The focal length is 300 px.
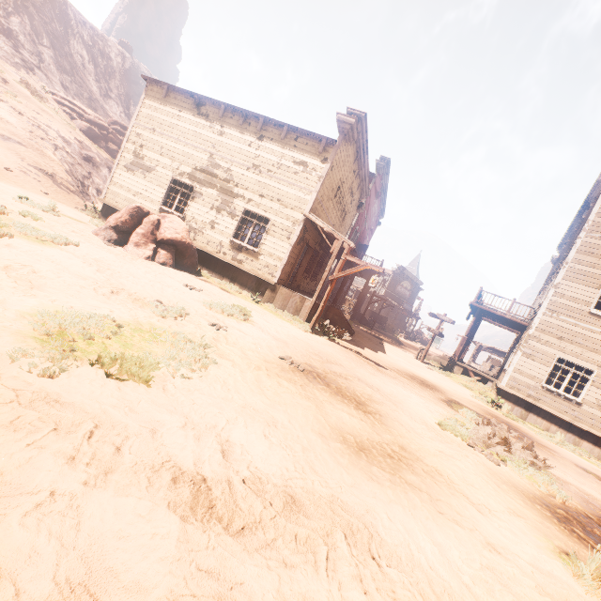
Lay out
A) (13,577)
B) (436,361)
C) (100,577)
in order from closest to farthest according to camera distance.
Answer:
(13,577)
(100,577)
(436,361)

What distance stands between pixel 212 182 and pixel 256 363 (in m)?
10.9

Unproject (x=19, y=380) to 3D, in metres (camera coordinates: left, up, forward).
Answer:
(2.16, -0.62, 2.31)

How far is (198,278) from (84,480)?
33.6 feet

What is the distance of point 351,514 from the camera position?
99.3 inches

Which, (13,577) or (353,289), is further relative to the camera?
(353,289)

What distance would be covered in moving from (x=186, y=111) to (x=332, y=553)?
1669 cm

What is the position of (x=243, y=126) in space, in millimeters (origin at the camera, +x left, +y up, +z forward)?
(2484, 7617, 13141)

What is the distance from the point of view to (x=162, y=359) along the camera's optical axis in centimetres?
363

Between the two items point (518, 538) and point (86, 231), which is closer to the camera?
point (518, 538)

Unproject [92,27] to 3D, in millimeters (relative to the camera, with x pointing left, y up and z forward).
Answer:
(37097, 48653, 53594)

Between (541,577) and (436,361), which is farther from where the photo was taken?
(436,361)

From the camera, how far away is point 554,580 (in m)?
2.89

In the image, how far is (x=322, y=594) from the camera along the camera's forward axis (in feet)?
5.64

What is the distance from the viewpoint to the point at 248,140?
13.1 m

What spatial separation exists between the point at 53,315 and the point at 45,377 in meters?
1.45

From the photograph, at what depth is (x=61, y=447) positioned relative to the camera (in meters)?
1.86

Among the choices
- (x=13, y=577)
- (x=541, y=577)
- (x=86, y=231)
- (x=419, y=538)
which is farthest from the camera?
(x=86, y=231)

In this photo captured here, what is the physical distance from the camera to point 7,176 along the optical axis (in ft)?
46.4

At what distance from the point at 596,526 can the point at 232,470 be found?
6.18m

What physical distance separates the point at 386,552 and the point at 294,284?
1333 centimetres

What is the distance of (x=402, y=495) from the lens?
3096 millimetres

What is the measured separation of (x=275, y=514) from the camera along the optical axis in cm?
212
